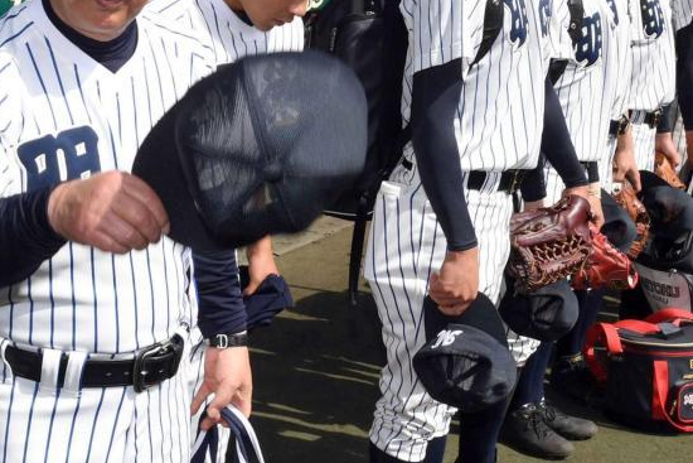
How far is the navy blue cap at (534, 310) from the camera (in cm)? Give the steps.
Edge pixels: (499, 308), (578, 308)
Physical span ≈ 25.2 cm
Span in the image = 578 - 499 = 79 px
Focal length ≈ 1020 px
Distance from the camera = focal length × physical span / span in the image = 1020 × 25.2 / 79 = 325.4 cm
